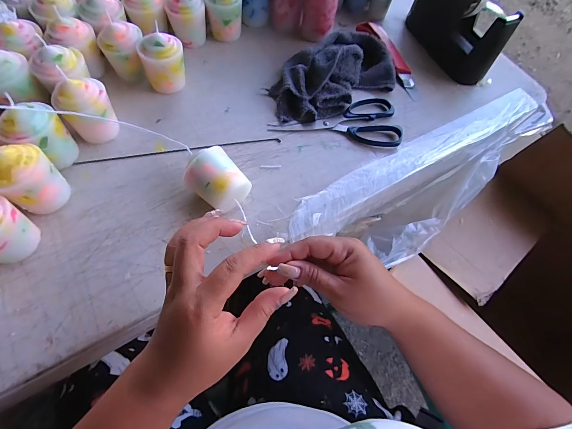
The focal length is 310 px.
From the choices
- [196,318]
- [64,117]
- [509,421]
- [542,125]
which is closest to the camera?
[196,318]

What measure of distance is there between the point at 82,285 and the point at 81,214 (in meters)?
0.083

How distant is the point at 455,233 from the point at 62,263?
53.1 cm

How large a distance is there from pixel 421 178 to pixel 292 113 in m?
0.205

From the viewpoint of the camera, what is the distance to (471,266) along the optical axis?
0.464 m

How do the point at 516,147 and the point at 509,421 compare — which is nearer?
the point at 509,421

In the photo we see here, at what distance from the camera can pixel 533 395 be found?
0.275 metres

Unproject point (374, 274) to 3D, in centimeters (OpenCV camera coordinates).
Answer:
(7.6, 5.1, 26.4)

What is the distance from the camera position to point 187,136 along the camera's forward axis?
408mm

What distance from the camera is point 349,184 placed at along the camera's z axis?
1.295ft

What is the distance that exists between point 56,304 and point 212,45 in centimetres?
43.1

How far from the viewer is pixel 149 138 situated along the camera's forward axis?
399 millimetres

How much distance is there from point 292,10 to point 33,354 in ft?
1.861

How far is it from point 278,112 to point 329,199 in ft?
0.499

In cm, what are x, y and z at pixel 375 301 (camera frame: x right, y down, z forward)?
(7.6, 7.4, 26.1)

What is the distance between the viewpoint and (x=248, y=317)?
233mm

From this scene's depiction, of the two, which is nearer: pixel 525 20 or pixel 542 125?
pixel 542 125

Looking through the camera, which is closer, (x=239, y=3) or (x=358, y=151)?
(x=358, y=151)

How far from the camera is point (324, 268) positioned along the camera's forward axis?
0.917 feet

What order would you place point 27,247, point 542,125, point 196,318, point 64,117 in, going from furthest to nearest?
point 542,125, point 64,117, point 27,247, point 196,318

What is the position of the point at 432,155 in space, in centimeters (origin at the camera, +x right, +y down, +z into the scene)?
(20.3, -8.1, 42.6)

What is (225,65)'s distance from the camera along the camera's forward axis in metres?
0.477

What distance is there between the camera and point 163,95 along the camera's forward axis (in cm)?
44.1
